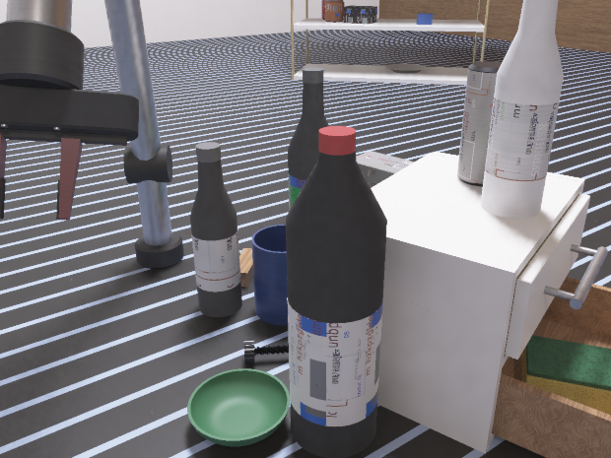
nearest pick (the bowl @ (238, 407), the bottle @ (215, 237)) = The bowl
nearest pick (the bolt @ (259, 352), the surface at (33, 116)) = The surface at (33, 116)
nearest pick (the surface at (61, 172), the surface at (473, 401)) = The surface at (61, 172)
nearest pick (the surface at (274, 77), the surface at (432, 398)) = The surface at (432, 398)
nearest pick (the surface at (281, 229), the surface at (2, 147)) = The surface at (2, 147)
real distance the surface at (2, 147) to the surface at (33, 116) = 3.2 centimeters
